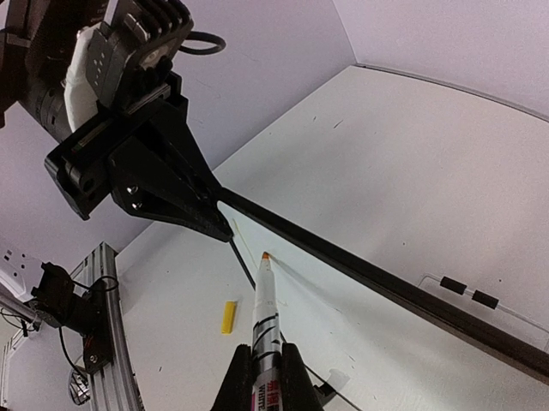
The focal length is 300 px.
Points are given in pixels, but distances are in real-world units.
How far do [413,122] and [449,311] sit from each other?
1.418 ft

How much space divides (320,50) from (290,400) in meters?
0.699

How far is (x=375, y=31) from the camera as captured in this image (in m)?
0.535

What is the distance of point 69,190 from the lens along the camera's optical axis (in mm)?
139

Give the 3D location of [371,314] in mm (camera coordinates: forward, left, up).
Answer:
(100, -38, -40)

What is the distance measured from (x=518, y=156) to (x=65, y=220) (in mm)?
809

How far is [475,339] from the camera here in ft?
0.202

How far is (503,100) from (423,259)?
344mm

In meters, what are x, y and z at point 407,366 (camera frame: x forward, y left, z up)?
(0.104, -0.060, -0.069)

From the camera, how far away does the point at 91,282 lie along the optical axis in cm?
53.7

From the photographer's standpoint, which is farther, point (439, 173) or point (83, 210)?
point (439, 173)

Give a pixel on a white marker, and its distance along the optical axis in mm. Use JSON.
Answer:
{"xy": [268, 308], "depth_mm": 105}

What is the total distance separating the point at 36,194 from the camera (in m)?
0.475

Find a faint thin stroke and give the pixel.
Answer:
(243, 239)

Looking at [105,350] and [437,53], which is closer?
[105,350]

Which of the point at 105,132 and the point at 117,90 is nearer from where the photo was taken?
the point at 117,90

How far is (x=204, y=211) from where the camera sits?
158mm

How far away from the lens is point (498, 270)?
23.5 cm

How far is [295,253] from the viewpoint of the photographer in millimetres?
113
